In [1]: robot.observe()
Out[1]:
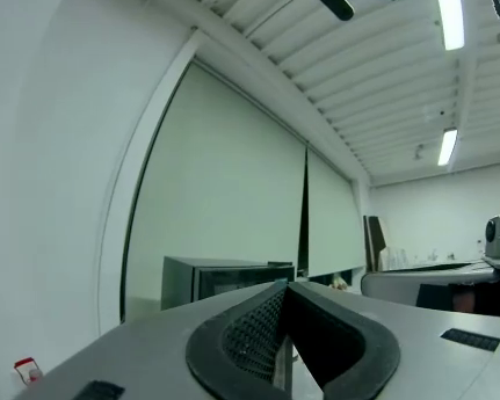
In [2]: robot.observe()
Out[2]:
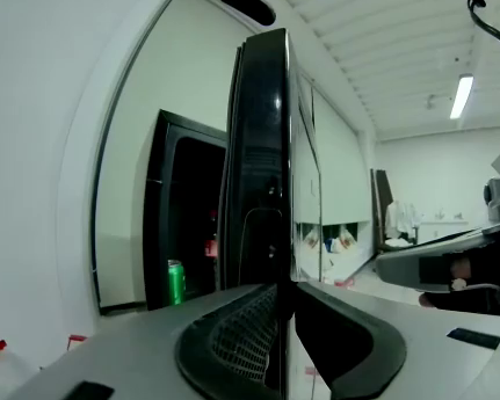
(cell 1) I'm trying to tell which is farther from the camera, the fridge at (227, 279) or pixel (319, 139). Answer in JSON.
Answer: {"result": "pixel (319, 139)"}
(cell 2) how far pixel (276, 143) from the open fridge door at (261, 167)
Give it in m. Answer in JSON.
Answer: {"result_m": 0.02}
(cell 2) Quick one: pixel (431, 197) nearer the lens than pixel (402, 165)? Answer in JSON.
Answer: {"result": true}
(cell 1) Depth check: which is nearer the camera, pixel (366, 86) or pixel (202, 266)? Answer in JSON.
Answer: {"result": "pixel (202, 266)"}
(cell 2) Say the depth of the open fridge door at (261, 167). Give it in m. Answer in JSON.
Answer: {"result_m": 0.11}
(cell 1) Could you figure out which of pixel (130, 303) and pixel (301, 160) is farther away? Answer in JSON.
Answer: {"result": "pixel (301, 160)"}
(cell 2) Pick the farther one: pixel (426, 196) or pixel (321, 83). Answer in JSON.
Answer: {"result": "pixel (426, 196)"}
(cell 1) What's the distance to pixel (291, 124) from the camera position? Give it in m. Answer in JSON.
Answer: {"result_m": 2.09}
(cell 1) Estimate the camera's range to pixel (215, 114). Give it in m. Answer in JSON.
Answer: {"result_m": 1.41}
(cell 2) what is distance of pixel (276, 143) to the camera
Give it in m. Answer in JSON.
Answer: {"result_m": 0.10}
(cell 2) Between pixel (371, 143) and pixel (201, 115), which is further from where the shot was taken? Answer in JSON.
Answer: {"result": "pixel (371, 143)"}
